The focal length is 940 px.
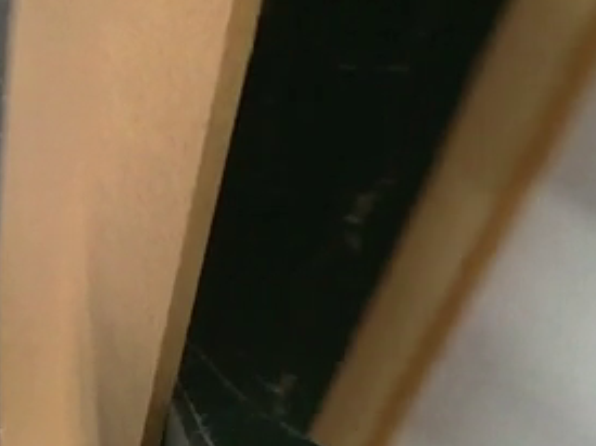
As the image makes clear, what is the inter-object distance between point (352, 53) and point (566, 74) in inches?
2.30

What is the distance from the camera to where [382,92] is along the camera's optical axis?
0.766 ft

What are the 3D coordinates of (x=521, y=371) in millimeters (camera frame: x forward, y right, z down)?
(216, 45, 32)

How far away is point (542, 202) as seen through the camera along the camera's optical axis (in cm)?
20.5

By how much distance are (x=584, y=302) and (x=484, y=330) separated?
27mm

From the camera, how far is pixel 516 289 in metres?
0.214

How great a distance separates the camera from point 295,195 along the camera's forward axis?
26.4cm

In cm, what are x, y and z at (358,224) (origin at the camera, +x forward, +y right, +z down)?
(24.7, 1.4, 0.0)

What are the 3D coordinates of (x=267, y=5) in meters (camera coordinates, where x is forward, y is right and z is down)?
(0.257, -0.009, -0.058)

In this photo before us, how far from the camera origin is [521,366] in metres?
0.216

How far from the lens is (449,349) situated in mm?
231

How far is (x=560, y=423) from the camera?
21.1cm

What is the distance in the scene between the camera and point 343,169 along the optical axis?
0.247m

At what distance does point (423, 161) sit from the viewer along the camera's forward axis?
228 millimetres
